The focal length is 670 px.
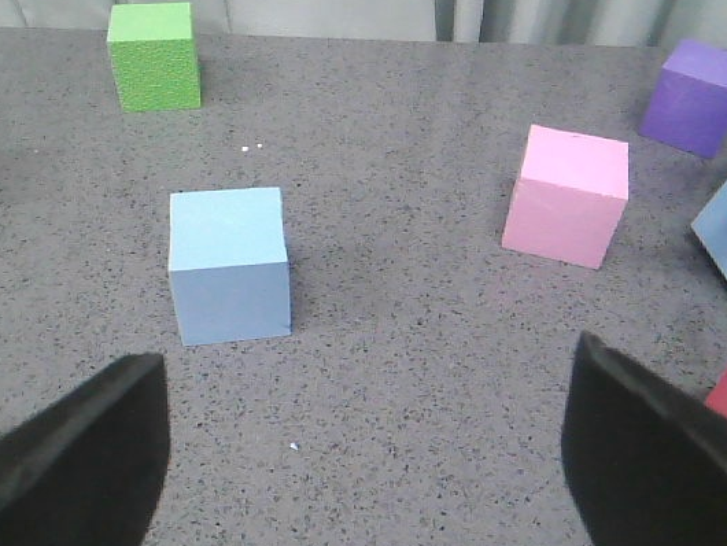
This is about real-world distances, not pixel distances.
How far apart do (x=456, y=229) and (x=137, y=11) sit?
11.94 inches

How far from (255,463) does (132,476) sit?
0.244 m

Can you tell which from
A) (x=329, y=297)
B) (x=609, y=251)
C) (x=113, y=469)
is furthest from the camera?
(x=609, y=251)

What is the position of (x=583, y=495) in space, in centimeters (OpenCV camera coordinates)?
(3.3, 3.3, 10.3)

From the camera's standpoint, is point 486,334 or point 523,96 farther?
point 523,96

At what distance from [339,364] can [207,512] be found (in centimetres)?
10.1

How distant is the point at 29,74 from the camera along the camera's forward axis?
1.840 feet

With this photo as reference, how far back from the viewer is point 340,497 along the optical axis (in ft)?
1.047

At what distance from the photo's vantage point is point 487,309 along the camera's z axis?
40.4 centimetres

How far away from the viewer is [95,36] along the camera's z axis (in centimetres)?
61.1

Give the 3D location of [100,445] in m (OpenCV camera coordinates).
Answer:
(-0.032, 0.021, 0.085)

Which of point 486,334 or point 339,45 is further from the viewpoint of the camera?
point 339,45

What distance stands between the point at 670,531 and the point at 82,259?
0.396 metres

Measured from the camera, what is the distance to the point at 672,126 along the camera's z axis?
52.2cm

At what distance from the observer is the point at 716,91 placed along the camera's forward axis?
1.600ft

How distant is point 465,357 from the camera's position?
14.89 inches

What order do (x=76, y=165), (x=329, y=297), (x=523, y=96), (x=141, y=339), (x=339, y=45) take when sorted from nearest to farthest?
(x=141, y=339) → (x=329, y=297) → (x=76, y=165) → (x=523, y=96) → (x=339, y=45)

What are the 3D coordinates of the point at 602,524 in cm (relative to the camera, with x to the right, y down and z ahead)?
(3.4, 3.6, 9.8)

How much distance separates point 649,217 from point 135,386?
445mm

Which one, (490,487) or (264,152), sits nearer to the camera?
(490,487)

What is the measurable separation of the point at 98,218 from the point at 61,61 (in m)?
0.220

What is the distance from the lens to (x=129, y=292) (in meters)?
0.400

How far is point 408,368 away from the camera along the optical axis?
1.218 feet
